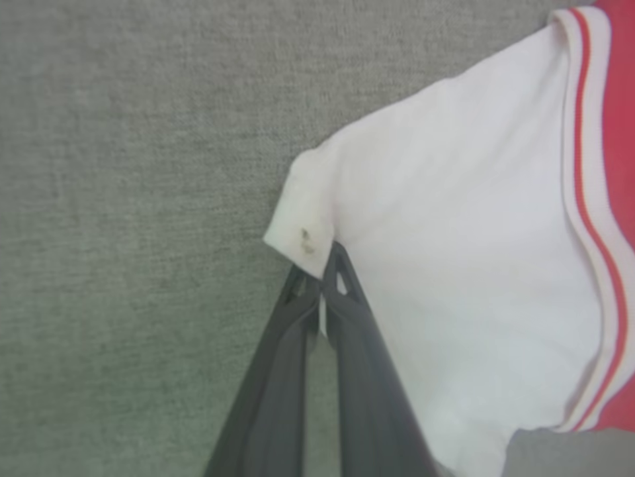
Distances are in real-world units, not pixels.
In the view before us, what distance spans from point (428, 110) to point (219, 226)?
2.98 inches

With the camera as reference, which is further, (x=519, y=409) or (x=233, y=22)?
(x=519, y=409)

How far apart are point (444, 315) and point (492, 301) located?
19 mm

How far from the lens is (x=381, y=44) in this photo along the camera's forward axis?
0.100 m

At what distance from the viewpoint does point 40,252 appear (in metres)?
0.092

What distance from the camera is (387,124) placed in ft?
0.333

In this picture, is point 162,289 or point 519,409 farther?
point 519,409

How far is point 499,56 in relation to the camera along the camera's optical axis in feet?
0.346

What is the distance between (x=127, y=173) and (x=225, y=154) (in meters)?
0.027

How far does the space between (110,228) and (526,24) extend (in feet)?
0.499

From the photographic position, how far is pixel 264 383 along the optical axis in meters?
0.062

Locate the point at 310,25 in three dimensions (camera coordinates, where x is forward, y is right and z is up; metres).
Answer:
(0.097, -0.002, 0.065)

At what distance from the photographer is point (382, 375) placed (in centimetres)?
6.3

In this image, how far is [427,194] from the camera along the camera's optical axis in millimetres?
105

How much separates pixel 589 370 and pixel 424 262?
8.7cm

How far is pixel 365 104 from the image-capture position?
0.101 metres

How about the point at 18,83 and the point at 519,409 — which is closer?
the point at 18,83

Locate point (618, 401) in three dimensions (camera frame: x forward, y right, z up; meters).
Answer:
(0.128, 0.129, -0.071)

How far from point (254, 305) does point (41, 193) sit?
0.067 metres

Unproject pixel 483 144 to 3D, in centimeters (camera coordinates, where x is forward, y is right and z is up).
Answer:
(10.6, 5.6, 3.2)

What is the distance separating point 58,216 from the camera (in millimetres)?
92
